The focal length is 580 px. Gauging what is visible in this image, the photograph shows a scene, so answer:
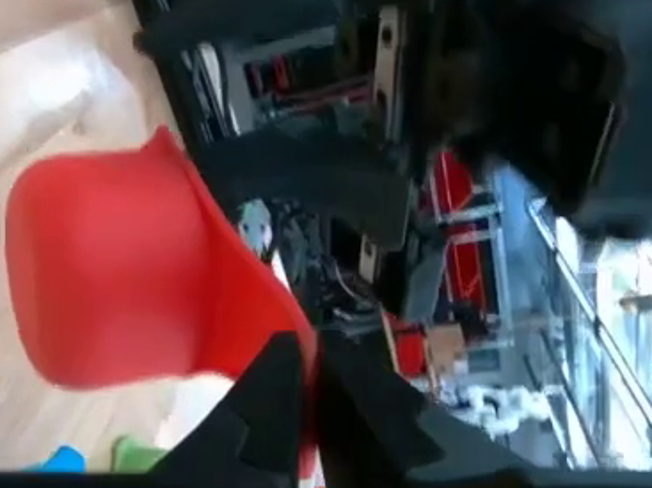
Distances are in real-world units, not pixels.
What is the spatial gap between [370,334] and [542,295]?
171.8 centimetres

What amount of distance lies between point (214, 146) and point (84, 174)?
0.143 feet

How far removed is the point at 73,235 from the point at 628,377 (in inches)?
202.68

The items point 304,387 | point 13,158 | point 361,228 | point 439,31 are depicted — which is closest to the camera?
point 304,387

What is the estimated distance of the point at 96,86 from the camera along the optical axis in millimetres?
345

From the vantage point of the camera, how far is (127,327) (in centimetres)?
13.5

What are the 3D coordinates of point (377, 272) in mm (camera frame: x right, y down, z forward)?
(18, 11, 217)

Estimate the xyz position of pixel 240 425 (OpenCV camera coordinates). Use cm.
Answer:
(-1.0, 2.2, 6.7)

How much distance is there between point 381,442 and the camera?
0.214 feet

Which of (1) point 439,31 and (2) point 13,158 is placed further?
(2) point 13,158

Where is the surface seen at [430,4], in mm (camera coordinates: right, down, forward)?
(27, -64, 160)

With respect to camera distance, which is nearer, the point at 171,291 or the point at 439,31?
the point at 171,291

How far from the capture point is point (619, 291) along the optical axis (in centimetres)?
471.5

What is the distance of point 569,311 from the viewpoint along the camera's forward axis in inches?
191.43

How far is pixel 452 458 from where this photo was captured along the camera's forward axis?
6.2 cm

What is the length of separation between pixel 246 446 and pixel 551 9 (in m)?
0.15

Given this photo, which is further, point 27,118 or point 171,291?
point 27,118

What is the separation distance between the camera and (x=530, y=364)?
4895 millimetres

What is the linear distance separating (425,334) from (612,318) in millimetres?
1769

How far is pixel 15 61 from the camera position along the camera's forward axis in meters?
0.27

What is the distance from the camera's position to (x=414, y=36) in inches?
6.83

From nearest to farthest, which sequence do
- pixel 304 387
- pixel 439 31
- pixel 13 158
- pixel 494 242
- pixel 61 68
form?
pixel 304 387, pixel 439 31, pixel 13 158, pixel 61 68, pixel 494 242

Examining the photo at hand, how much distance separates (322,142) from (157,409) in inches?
9.35
